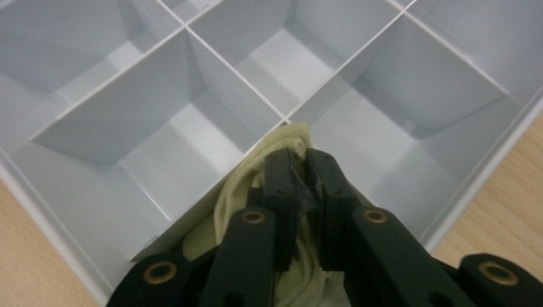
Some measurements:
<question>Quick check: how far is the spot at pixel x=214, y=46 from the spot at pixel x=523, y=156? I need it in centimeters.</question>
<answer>About 20.0cm.</answer>
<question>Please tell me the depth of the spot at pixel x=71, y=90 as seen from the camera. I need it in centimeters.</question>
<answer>About 16.9cm.</answer>
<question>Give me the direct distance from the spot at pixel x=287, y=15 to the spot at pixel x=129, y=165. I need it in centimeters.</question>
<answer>About 13.4cm.</answer>
